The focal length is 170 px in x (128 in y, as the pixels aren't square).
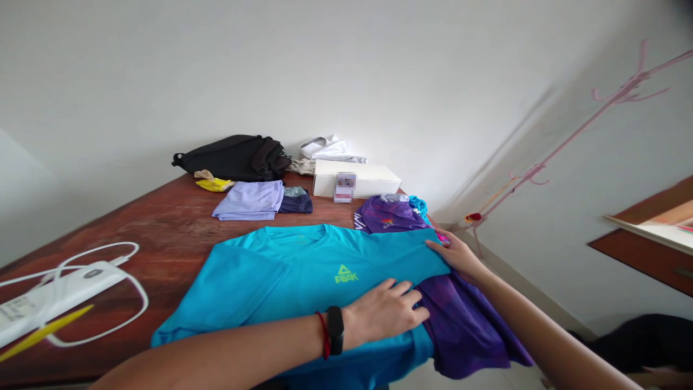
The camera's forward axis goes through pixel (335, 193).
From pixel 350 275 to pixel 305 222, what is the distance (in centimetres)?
22.4

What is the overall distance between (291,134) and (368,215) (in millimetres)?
840

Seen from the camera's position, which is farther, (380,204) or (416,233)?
(380,204)

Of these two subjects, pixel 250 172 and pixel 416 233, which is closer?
pixel 416 233

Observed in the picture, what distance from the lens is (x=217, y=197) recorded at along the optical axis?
599mm

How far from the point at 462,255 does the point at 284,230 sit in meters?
0.419

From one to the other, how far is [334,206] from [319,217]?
0.351 ft

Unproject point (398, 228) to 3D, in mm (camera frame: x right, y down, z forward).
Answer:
(187, 140, 497)

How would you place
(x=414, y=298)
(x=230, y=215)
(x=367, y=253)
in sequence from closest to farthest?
1. (x=414, y=298)
2. (x=367, y=253)
3. (x=230, y=215)

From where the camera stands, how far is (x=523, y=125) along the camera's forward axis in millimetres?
993

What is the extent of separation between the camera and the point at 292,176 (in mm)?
863

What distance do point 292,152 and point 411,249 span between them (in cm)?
93.8

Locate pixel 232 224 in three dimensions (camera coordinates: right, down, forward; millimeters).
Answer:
(-299, 119, 483)

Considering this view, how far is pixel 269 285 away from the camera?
0.327 meters

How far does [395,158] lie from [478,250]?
4.400ft

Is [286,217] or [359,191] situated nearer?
[286,217]

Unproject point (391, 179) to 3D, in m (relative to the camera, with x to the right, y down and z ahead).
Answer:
(0.219, -0.068, 0.655)

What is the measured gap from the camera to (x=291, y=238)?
17.39 inches

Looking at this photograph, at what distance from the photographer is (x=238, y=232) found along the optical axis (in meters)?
0.452

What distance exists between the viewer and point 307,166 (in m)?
0.833

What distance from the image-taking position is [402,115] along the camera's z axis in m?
1.022

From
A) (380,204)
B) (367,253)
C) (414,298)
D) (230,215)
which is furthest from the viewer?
(380,204)

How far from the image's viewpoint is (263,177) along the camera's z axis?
2.111ft
